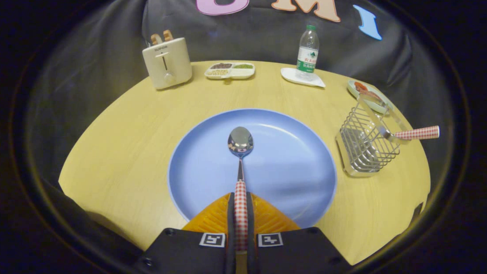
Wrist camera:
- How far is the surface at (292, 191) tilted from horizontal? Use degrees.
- roughly 8°
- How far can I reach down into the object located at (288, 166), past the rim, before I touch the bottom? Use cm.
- roughly 2.5 cm
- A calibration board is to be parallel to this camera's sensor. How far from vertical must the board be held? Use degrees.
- roughly 50°
